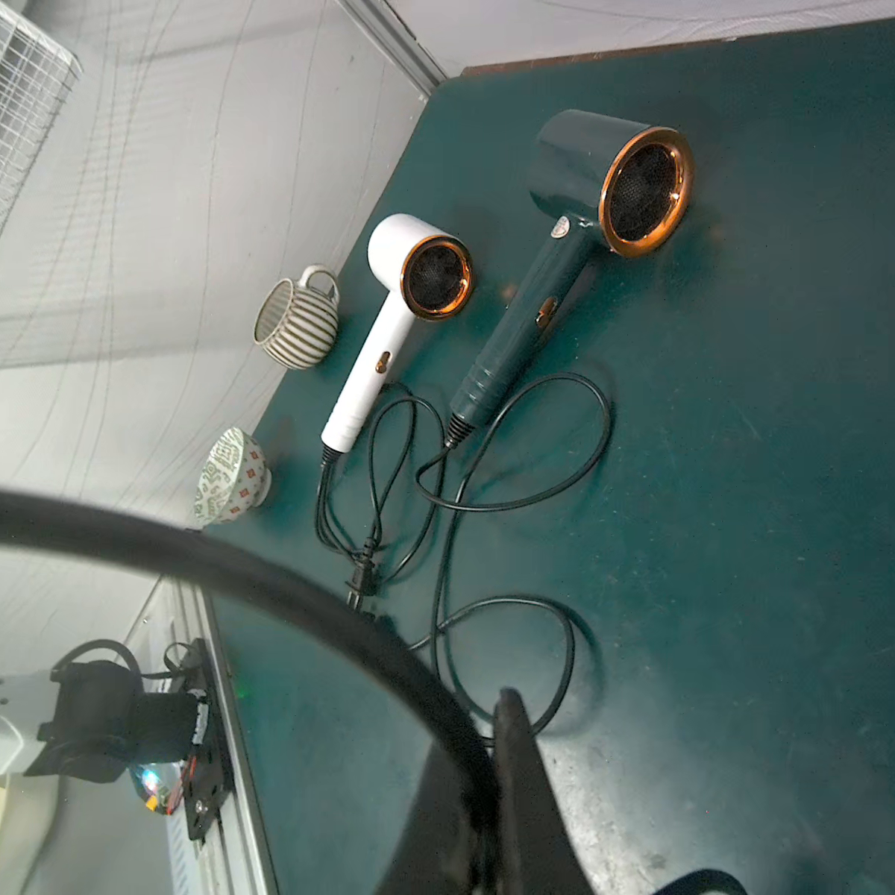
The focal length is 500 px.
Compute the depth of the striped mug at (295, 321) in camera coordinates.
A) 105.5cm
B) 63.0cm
B

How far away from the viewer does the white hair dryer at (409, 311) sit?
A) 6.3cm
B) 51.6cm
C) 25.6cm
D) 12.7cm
B

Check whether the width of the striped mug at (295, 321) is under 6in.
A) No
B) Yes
B

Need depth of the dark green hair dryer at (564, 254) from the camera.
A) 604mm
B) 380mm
B

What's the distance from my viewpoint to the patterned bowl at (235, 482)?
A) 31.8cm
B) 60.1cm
B

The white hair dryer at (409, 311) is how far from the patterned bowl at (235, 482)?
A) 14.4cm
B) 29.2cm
B

